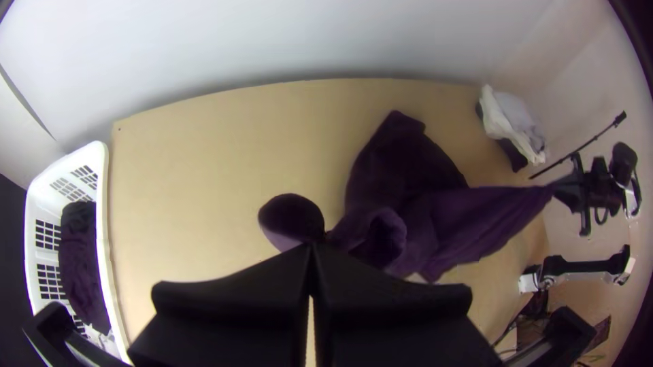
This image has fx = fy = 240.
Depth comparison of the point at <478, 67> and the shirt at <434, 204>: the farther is the point at <478, 67>.
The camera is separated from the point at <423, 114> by 53.9 centimetres.
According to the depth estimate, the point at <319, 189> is 41.2 centimetres from the camera.
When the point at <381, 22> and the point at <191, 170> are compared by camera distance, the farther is the point at <381, 22>.
